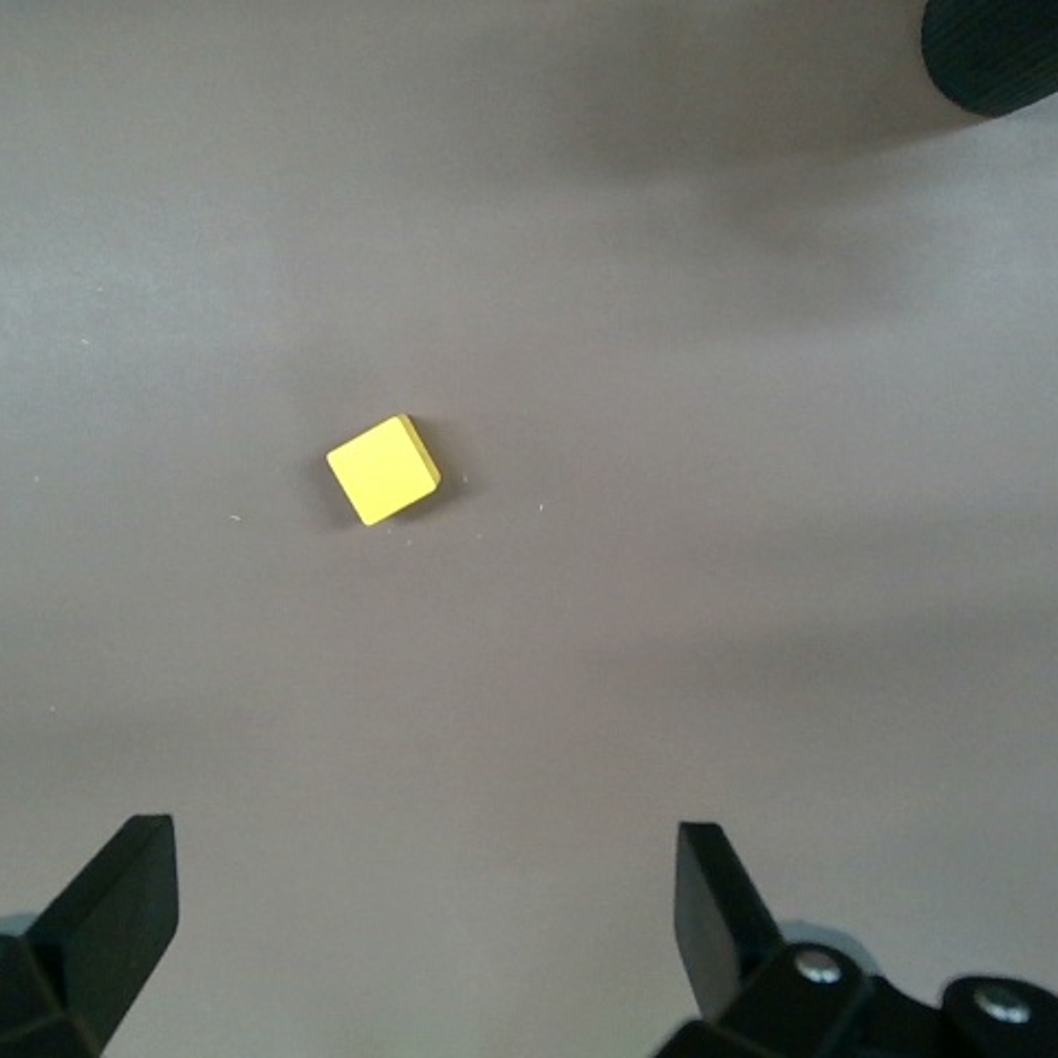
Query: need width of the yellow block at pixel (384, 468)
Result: 5.2 cm
